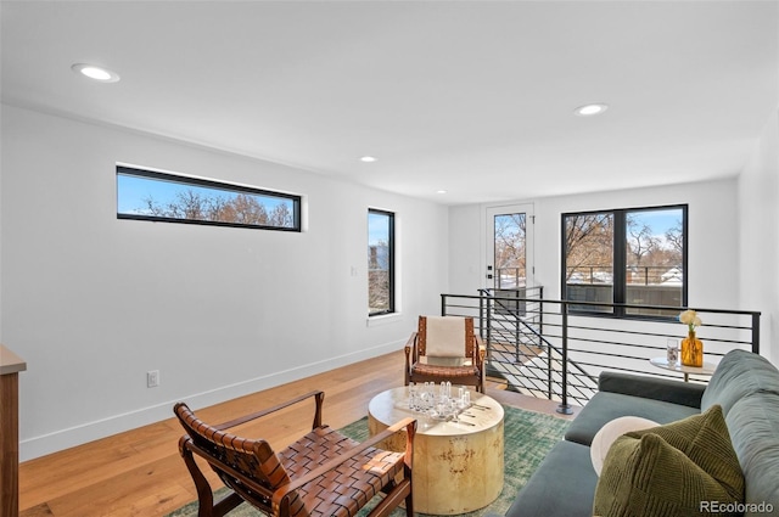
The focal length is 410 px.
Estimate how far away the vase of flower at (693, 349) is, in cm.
280.7
